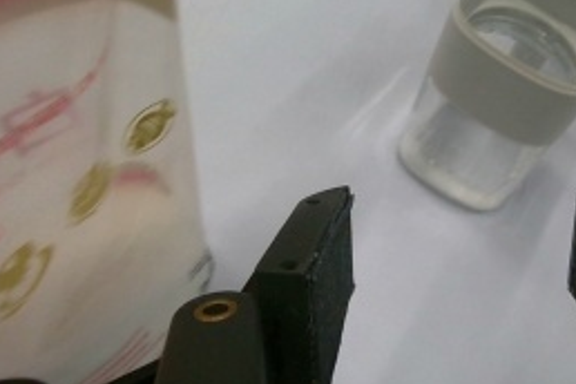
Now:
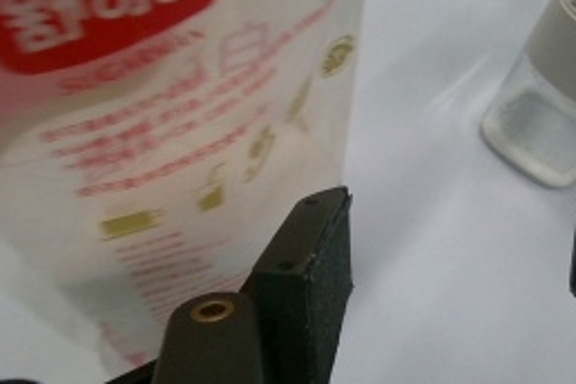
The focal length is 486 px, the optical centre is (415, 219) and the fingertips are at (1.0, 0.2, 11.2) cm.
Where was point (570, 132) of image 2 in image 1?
[496, 150]
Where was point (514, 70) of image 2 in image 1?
[422, 92]
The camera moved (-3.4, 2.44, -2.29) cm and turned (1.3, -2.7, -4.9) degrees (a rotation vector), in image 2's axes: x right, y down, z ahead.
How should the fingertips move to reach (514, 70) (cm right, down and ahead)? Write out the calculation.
Same point in image 1: (422, 92)
Lens distortion: small
Without the rotation = (422, 92) rotated by (-1.3, 2.7, 4.9) degrees = (455, 105)
Parallax in x = 455 − 514 = -59 px
Pixels from centre = 455 − 415 = 40 px
Depth = (focal length × move right − pixels from centre × move ahead) ÷ parallax = (486 × (-3.4) − 40 × (-2.29)) ÷ (-59) = (-1652.4 − (-91.6)) ÷ (-59) = -1560.8 ÷ (-59) = 26.5 cm
Right of the camera = (x − centre x) × depth ÷ focal length = (514 − 415) × 26.5 ÷ 486 = 5.4 cm
Down from the camera = (y − centre y) × depth ÷ focal length = (70 − 219) × 26.5 ÷ 486 = -8.1 cm
Offset = (right, down, depth) − fingertips = (5.4, -8.1, 26.5) − (1.0, 0.2, 11.2) = (4.4, -8.3, 15.3) cm
Between the fingers? no
